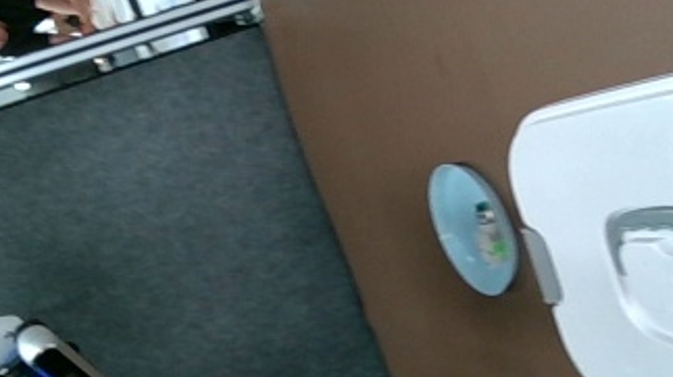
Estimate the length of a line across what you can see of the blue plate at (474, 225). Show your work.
True span ~ 18.2 cm
Opposite edges: (441, 164), (504, 289)
Apparent span = sqrt((504 - 441)**2 + (289 - 164)**2) = 140 px
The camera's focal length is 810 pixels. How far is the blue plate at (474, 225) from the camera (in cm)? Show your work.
Distance = focal length * true span / apparent span = 810 * 18.2 / 140 = 105.3 cm
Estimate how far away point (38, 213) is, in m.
1.549
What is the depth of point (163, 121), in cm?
160.4
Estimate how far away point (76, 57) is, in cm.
147.2
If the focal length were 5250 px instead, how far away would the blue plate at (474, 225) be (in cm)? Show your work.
Distance = focal length * true span / apparent span = 5250 * 18.2 / 140 = 682.5 cm
